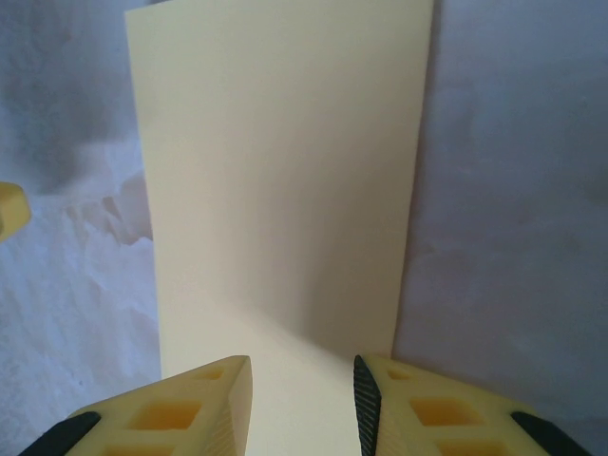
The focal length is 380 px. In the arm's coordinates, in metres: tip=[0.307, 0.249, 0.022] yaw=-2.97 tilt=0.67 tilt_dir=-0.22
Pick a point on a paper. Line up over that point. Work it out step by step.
Paper: pixel (285, 171)
Where the gripper would land: (332, 352)
Offset right in the picture ≈ -0.015 m
Offset up in the picture ≈ 0.048 m
Picture right, in the arm's axes = (cos(yaw), sin(yaw)) = (cos(-2.97), sin(-2.97)) = (-0.985, -0.171)
Picture up, in the arm's axes = (-sin(yaw), cos(yaw)) = (0.171, -0.985)
Move = offset right · picture right + offset up · picture up = -0.015 · (-0.985, -0.171) + 0.048 · (0.171, -0.985) = (0.023, -0.045) m
Goal = tip + move = (0.307, 0.249) + (0.023, -0.045) = (0.330, 0.204) m
Length of the move = √(0.023² + (-0.045)²) = 0.051 m
Lined up already (within 0.02 m)? 0.051 ≥ 0.02, so no
